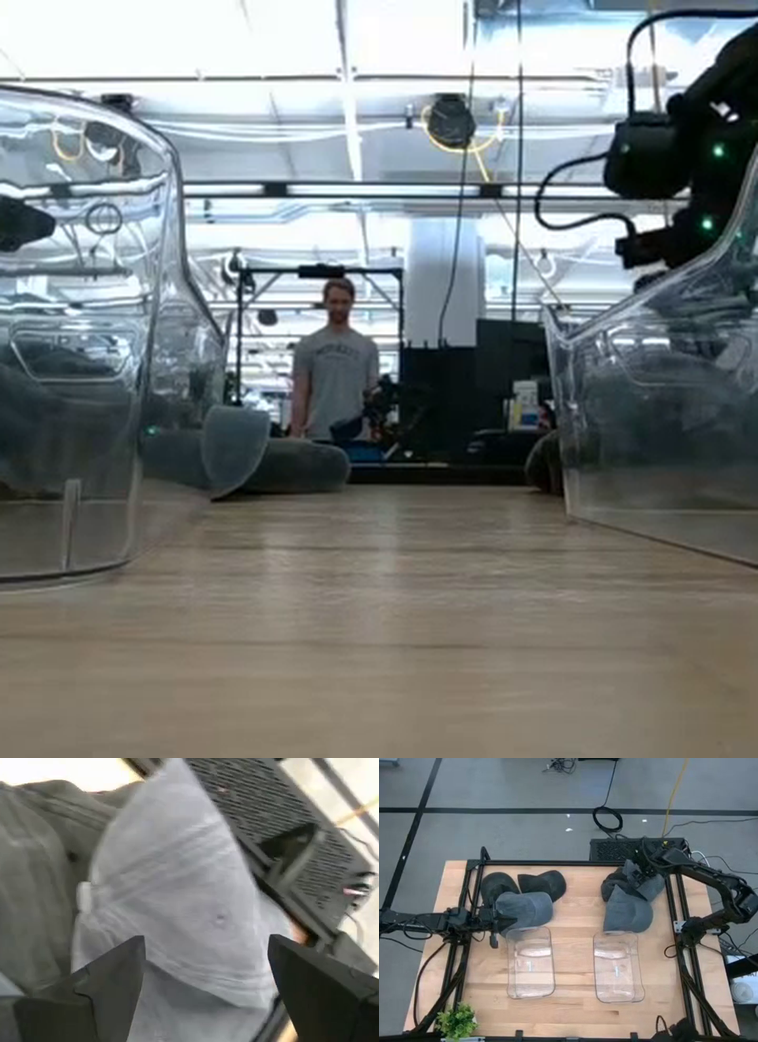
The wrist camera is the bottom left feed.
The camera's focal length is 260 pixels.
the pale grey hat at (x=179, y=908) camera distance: 14 cm.
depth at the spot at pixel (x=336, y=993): 7 cm.
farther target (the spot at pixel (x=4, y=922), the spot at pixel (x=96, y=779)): The spot at pixel (x=96, y=779).
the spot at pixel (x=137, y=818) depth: 14 cm.
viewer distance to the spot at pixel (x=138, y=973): 9 cm.
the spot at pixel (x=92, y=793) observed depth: 18 cm.
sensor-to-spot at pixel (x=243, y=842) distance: 22 cm.
